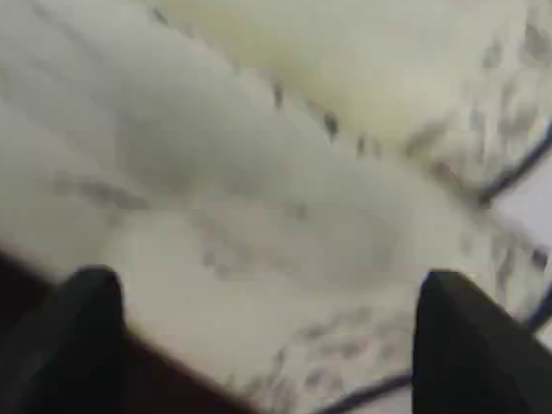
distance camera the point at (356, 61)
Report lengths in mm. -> ~157 mm
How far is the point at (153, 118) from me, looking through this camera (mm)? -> ~145 mm
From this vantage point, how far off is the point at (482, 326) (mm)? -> ~100 mm
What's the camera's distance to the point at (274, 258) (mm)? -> ~165 mm
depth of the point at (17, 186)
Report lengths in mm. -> ~142 mm
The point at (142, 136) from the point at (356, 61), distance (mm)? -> ~40 mm
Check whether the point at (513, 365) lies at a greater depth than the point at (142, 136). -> no
